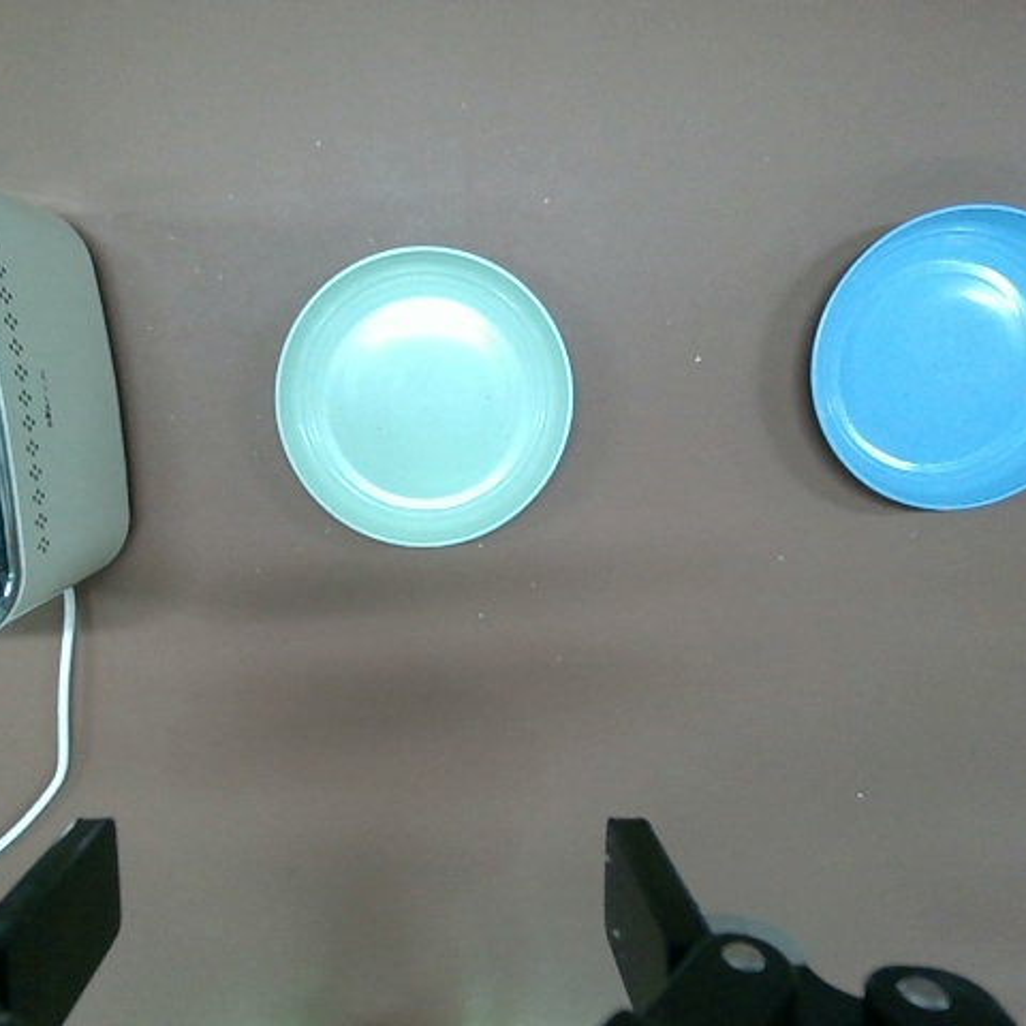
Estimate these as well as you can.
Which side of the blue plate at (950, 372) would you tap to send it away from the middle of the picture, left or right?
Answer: left
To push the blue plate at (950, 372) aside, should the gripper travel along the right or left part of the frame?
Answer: right
